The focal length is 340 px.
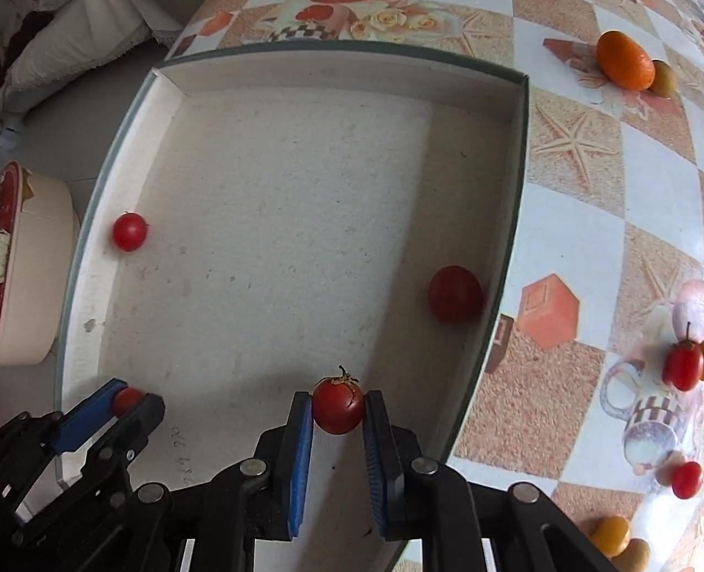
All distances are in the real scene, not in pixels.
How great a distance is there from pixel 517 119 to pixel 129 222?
20.1 cm

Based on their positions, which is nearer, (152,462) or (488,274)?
(488,274)

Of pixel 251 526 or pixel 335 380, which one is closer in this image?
pixel 251 526

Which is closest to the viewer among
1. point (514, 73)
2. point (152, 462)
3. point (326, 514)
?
point (514, 73)

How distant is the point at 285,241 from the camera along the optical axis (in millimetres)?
151

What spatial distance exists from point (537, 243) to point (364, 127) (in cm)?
9.6

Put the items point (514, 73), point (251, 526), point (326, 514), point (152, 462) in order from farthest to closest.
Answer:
point (152, 462), point (326, 514), point (514, 73), point (251, 526)

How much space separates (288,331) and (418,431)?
7.1cm

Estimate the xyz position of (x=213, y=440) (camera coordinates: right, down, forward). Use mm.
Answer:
(-69, 77, 146)

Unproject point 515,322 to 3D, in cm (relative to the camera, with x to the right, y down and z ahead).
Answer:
(6.9, 1.4, 13.1)

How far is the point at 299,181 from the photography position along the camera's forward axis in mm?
154

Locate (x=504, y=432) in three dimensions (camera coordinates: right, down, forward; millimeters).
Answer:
(67, 62, 125)

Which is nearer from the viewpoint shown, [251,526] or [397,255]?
[251,526]

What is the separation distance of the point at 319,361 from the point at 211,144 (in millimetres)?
136

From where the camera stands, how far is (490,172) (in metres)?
0.137

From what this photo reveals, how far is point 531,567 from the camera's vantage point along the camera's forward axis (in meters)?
0.038

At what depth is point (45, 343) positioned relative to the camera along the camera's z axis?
2.615 ft

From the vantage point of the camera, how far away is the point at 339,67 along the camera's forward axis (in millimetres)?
145

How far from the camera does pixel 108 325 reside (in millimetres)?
170

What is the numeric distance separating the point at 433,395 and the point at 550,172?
11.7cm

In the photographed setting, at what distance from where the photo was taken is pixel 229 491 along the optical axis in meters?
0.060

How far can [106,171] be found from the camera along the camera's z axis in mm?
151

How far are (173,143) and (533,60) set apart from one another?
221 mm
